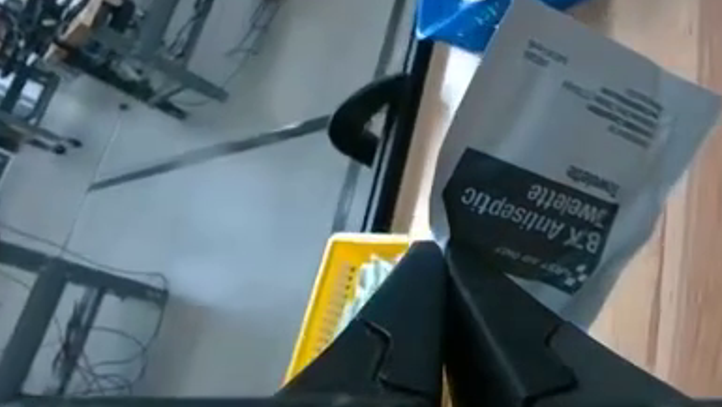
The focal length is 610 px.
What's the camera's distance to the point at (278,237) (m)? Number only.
2.37
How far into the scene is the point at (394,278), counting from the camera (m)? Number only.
0.09
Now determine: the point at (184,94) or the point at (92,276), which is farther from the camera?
point at (184,94)
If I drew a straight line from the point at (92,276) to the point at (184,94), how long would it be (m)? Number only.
1.29
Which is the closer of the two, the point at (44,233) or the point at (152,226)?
point at (152,226)
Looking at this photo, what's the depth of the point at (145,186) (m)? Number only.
3.81
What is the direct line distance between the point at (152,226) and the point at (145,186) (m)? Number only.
0.46
